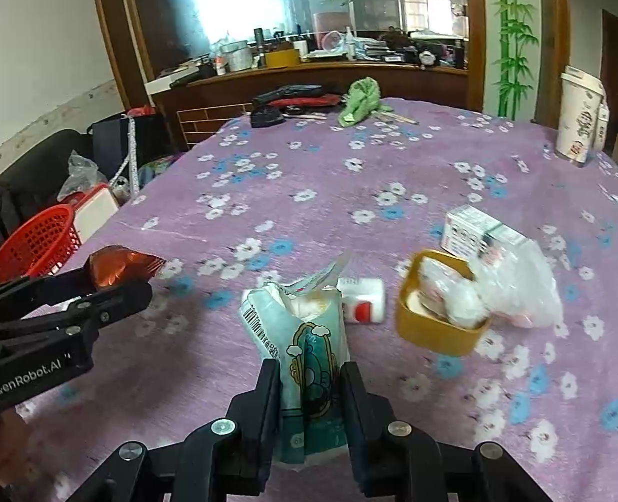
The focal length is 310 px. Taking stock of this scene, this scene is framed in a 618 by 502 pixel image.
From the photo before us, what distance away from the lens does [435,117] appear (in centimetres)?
55.8

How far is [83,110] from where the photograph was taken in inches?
46.22

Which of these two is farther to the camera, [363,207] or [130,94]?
[130,94]

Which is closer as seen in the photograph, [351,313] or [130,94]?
[351,313]

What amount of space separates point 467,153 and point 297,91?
38.1cm

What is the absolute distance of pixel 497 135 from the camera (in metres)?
0.486

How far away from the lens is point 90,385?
0.183 metres

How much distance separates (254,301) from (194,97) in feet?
3.845

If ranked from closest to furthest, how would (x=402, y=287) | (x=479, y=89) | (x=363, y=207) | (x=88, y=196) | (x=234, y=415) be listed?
(x=234, y=415), (x=402, y=287), (x=363, y=207), (x=479, y=89), (x=88, y=196)

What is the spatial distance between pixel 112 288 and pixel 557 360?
0.291 meters

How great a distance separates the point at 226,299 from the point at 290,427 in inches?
6.44

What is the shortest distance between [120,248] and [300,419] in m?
0.148

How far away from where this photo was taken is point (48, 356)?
0.268ft

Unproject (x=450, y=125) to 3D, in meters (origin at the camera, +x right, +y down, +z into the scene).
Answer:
(0.274, -0.255, 0.522)

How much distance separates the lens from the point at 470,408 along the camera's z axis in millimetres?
147

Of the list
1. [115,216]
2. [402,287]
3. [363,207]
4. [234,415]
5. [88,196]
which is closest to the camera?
[234,415]

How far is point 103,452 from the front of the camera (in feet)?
0.462

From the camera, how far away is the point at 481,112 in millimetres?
719

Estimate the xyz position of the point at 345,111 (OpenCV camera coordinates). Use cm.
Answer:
(6.9, -26.7, 53.7)

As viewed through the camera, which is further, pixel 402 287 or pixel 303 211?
pixel 303 211

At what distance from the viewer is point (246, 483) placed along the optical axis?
5.6cm

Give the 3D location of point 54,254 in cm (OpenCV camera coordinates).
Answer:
(-33.9, -0.8, 30.6)

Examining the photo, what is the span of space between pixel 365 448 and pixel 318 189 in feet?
1.032
